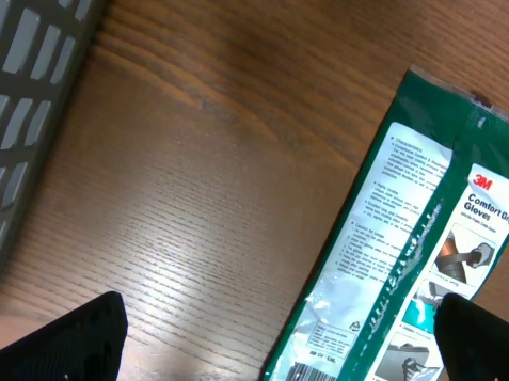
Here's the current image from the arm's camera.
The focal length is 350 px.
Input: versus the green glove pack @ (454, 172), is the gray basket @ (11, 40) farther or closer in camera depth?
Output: closer
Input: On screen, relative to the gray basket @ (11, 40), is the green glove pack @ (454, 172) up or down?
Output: down
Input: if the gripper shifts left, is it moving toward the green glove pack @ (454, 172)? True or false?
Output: false
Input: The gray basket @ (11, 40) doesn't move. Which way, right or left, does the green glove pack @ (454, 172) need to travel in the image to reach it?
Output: left
